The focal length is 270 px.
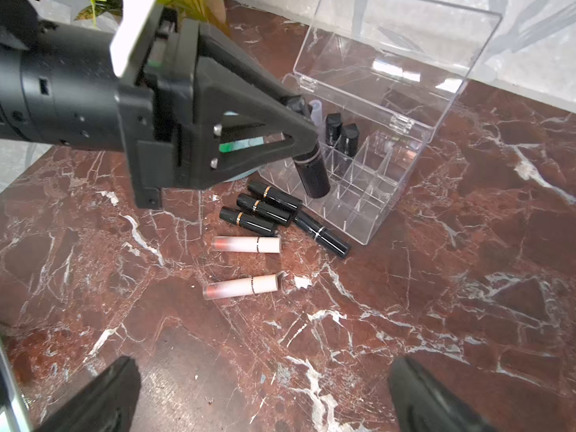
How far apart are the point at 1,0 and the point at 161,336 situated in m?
0.317

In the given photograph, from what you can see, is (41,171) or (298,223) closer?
(298,223)

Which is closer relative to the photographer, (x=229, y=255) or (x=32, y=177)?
(x=229, y=255)

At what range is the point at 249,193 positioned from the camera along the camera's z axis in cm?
38.5

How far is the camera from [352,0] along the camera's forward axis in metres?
0.300

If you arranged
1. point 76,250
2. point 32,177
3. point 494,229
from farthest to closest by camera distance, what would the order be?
point 32,177 > point 76,250 > point 494,229

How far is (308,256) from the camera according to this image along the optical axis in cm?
33.8

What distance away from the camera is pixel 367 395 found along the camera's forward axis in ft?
0.895

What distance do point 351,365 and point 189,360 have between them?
7.20 inches

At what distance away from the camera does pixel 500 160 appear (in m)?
0.356

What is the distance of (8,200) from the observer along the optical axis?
0.453 m

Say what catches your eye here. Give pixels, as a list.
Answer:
- organizer [364, 206]

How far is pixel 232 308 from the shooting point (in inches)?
12.70

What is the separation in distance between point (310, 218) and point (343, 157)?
0.265ft

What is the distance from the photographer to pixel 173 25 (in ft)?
0.472

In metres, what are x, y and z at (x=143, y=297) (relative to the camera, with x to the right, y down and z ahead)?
(-0.195, 0.102, 0.342)

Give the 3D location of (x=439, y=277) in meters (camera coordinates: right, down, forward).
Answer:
(0.165, 0.063, 0.310)

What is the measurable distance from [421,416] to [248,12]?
2.259 feet
